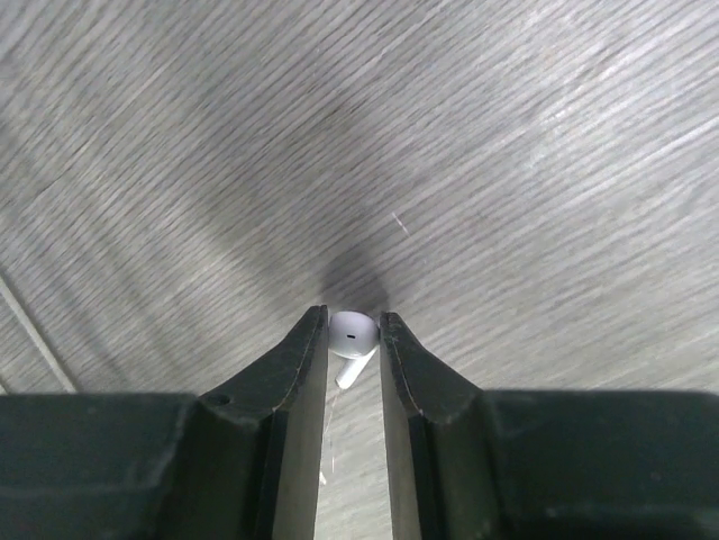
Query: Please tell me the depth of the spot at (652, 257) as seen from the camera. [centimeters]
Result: About 14 cm
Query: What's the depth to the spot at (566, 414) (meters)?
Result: About 0.03 m
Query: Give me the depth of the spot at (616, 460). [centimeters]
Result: About 3 cm
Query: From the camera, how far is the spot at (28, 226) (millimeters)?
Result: About 151 mm
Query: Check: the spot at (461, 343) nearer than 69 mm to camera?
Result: Nope
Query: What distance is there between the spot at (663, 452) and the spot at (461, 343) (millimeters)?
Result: About 128 mm
